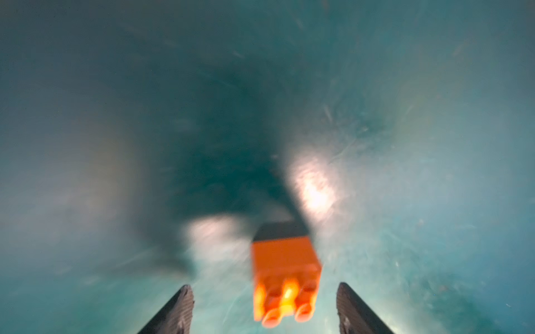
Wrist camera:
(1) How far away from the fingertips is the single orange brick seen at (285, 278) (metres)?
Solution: 0.014 m
